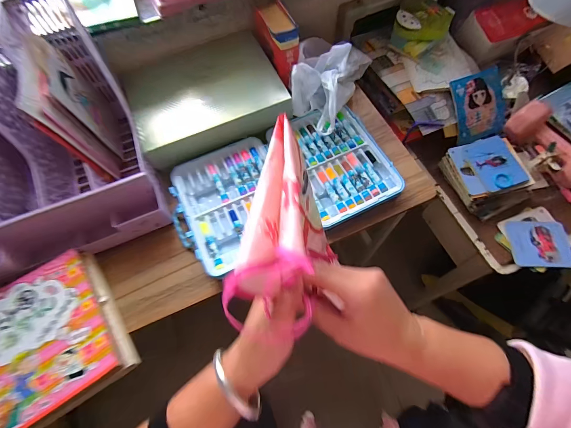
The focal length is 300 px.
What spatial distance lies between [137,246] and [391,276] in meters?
0.924

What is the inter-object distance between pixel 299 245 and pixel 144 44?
58.0 centimetres

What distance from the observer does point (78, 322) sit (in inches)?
17.99

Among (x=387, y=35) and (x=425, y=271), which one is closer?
(x=387, y=35)

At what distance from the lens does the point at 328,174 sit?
1.907ft

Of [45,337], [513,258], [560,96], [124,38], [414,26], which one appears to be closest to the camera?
[45,337]

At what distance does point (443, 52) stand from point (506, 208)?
1.376ft

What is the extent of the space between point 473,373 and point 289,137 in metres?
0.269

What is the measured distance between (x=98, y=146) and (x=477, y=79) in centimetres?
83.8

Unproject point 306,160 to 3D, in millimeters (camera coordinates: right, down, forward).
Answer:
(42, -105, 596)

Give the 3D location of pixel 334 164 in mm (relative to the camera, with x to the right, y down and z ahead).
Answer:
(98, -98, 597)

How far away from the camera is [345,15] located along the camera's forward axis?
0.738 m

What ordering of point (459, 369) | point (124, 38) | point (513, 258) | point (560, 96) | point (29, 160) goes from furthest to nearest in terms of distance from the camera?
point (560, 96) → point (513, 258) → point (124, 38) → point (29, 160) → point (459, 369)

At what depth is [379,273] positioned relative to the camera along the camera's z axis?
0.908 feet

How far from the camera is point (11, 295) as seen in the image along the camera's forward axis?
0.478 m

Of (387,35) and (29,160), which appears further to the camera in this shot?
(387,35)

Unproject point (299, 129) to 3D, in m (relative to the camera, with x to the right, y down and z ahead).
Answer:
(0.029, -0.176, 0.632)

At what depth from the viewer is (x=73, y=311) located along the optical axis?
1.511 ft

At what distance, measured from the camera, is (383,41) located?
0.778m

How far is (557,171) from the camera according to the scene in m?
0.687

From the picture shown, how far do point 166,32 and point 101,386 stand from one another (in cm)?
62.3

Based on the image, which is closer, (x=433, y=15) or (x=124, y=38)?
(x=124, y=38)

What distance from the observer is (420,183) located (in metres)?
0.589
